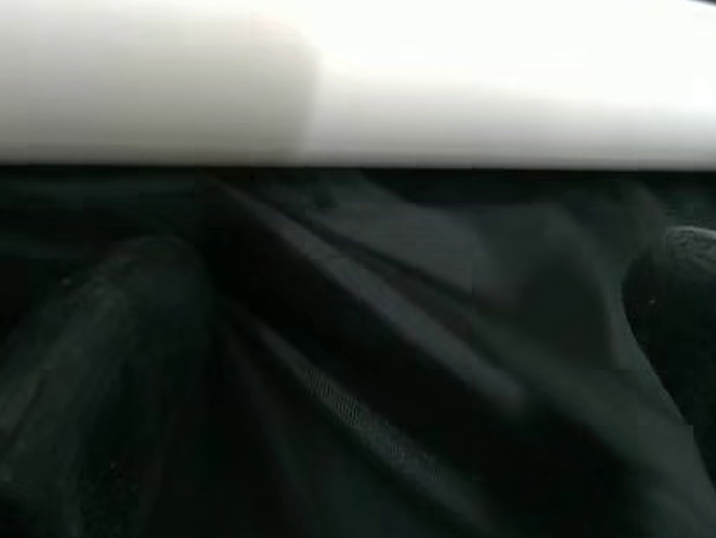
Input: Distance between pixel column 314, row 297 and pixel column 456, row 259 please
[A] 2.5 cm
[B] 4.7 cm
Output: A
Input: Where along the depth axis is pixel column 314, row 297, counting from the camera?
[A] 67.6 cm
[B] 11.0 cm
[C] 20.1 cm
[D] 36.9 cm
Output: B
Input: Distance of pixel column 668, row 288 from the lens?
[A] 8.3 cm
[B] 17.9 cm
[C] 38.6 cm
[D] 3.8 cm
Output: A
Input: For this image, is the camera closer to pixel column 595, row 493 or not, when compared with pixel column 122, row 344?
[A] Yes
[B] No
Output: B
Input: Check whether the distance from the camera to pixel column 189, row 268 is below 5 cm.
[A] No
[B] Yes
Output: A
